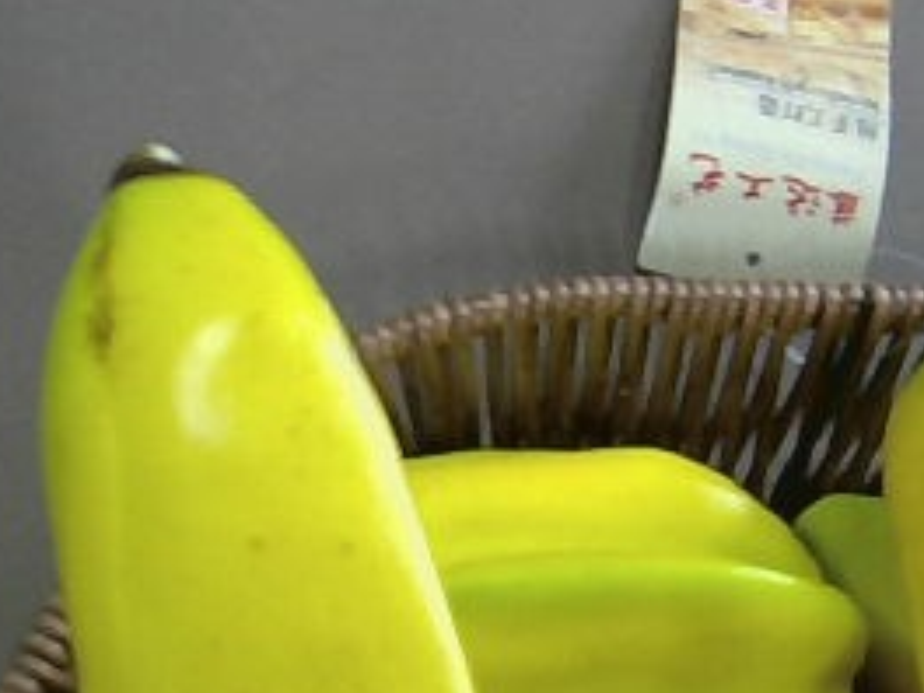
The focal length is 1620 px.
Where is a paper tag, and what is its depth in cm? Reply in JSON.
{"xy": [775, 141], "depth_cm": 30.4}
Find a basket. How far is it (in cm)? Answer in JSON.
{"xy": [768, 379], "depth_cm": 27.1}
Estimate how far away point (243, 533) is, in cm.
13.3
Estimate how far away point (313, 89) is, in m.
0.306
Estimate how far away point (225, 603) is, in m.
0.132
